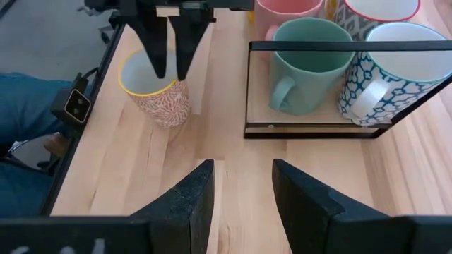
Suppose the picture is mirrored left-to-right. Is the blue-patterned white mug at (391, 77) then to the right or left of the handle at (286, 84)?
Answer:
left
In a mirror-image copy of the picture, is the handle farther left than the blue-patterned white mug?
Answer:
no
